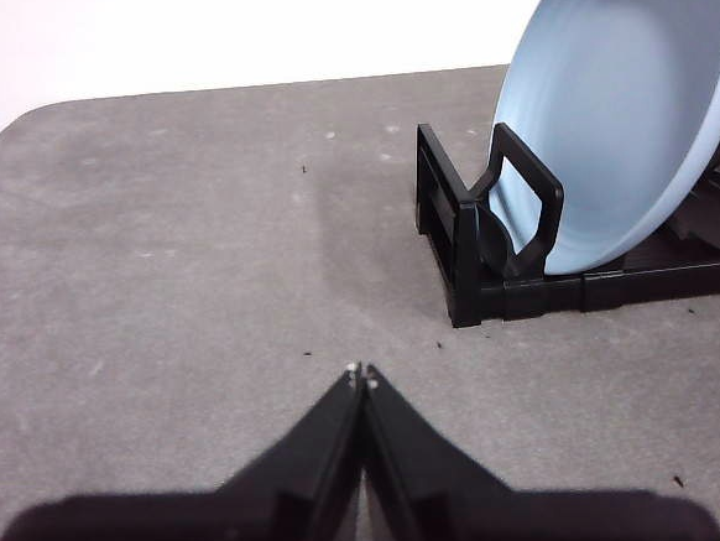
1. Tell me if the blue plate at (x=625, y=108) is beyond 800 mm from the camera.
no
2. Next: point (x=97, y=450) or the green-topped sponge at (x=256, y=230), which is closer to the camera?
not visible
